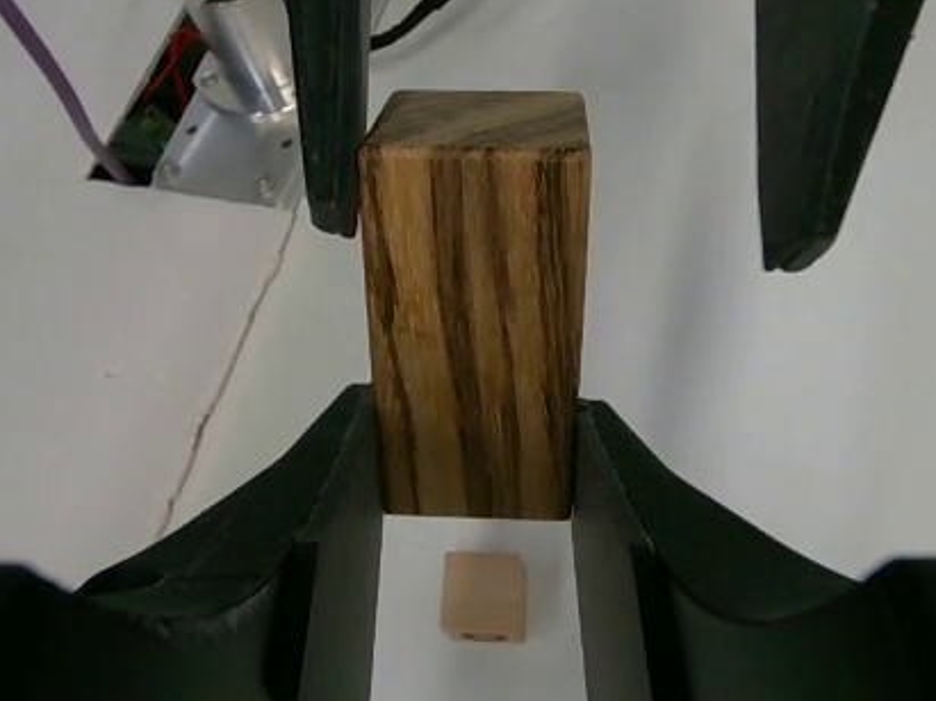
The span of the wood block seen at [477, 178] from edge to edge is 2.9 cm.
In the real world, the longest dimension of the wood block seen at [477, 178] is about 6.3 cm.
